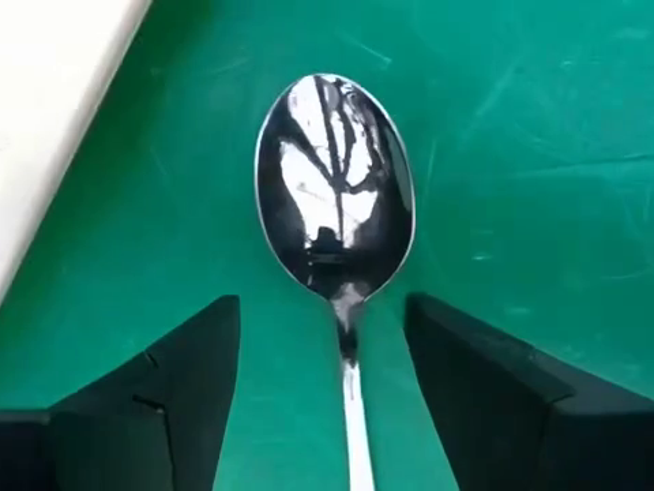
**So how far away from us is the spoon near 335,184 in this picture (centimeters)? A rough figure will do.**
10

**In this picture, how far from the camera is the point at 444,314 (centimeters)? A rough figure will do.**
10

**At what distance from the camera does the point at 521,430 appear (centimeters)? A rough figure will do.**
7

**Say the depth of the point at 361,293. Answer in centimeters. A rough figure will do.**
11

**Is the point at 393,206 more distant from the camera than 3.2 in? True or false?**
true

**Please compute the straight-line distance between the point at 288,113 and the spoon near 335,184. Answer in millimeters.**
20

